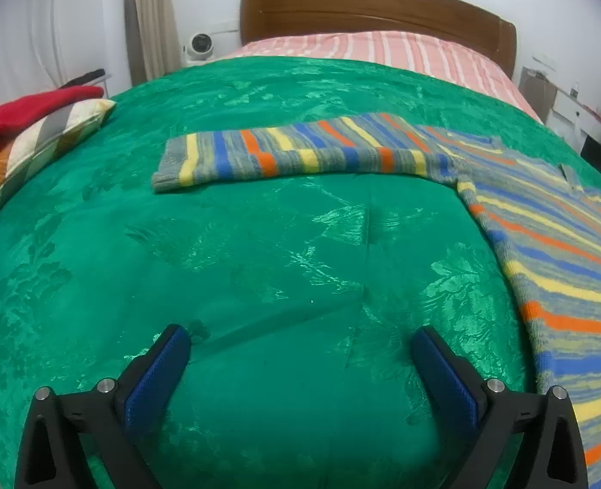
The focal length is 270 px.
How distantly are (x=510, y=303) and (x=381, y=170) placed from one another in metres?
0.131

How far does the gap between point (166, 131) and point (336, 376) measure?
298 mm

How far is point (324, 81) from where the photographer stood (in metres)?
0.435

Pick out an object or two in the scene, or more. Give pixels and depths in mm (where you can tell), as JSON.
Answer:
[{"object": "green bedspread", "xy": [260, 247], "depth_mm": 132}, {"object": "wooden headboard", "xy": [372, 11]}, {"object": "red garment", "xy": [23, 113]}, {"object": "striped pillow", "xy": [31, 148]}, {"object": "small striped sweater", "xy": [569, 269]}]

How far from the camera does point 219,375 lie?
0.281 ft

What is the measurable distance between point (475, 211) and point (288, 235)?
0.130 metres

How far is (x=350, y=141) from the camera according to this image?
210 millimetres

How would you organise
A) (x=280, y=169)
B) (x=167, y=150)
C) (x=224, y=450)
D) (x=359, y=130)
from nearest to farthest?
1. (x=224, y=450)
2. (x=280, y=169)
3. (x=167, y=150)
4. (x=359, y=130)

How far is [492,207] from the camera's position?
0.536ft

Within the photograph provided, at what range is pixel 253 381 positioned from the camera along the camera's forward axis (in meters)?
0.085

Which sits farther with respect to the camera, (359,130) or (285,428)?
(359,130)

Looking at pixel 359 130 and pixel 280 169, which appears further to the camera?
pixel 359 130

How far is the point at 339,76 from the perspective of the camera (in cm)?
49.1

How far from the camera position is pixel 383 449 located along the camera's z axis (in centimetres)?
6.7

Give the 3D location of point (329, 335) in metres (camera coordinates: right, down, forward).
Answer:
(0.011, 0.036, 0.099)

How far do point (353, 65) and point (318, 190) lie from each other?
2.448 ft

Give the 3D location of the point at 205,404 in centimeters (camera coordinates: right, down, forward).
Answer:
(-3.4, 5.7, 7.7)

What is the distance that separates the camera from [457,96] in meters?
0.530
